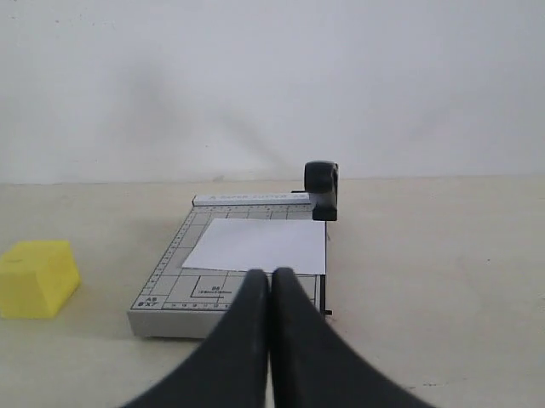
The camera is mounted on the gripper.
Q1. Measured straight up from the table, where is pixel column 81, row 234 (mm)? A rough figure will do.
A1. 0 millimeters

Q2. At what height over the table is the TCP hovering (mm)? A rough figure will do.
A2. 214 millimeters

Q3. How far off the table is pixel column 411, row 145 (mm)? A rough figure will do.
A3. 54 millimeters

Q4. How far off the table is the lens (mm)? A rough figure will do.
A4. 294 millimeters

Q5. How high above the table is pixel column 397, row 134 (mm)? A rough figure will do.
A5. 72 millimeters

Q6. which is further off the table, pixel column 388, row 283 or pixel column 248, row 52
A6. pixel column 248, row 52

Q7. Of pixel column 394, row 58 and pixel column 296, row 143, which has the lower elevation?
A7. pixel column 296, row 143

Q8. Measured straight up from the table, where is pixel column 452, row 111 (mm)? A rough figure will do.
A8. 105 millimeters

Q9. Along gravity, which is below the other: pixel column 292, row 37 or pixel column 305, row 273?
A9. pixel column 305, row 273

